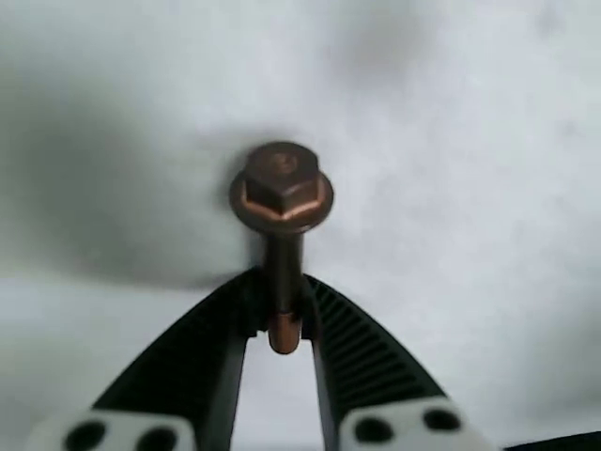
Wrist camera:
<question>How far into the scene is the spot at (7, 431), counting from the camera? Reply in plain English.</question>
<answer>The range from the camera to the spot at (7, 431) is 19.9cm.</answer>
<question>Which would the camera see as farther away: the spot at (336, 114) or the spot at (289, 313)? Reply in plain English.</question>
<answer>Comparing the spot at (289, 313) and the spot at (336, 114), the more distant object is the spot at (289, 313).</answer>
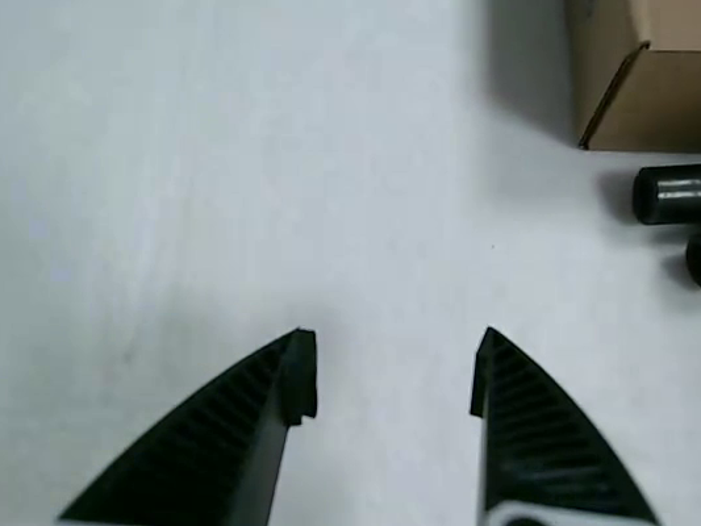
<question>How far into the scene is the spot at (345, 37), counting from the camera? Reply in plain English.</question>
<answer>The range from the camera to the spot at (345, 37) is 23.1cm.</answer>
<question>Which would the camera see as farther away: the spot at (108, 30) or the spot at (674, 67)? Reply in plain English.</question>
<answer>Comparing the spot at (674, 67) and the spot at (108, 30), the more distant object is the spot at (108, 30).</answer>
